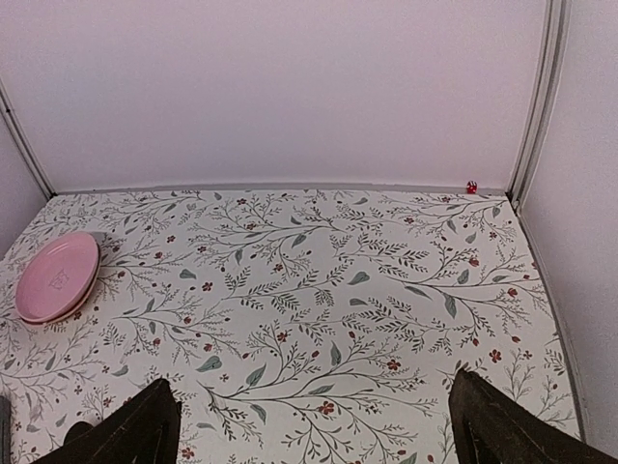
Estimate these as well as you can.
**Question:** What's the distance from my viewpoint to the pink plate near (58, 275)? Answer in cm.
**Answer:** 47.3

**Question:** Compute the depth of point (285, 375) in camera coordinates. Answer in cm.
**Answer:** 35.3

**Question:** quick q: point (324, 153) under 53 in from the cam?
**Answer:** yes

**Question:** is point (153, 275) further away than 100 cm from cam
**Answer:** no

